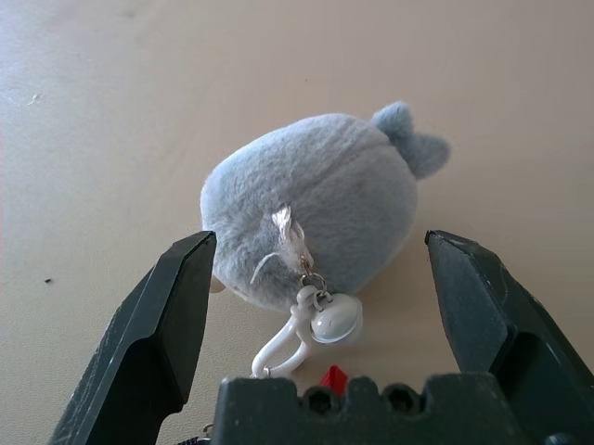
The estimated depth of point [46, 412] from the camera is 16.9 cm.
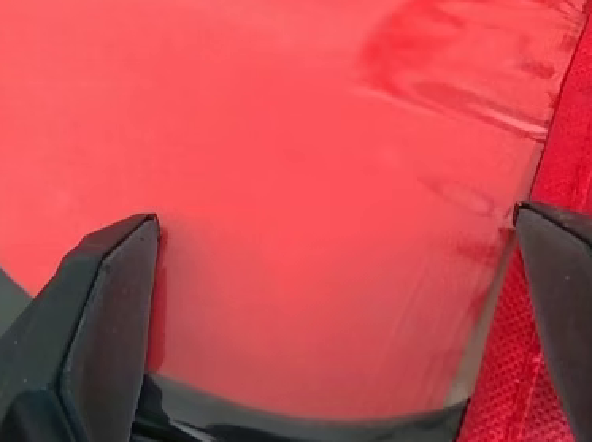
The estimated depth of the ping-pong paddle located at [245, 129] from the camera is 14.1 cm.
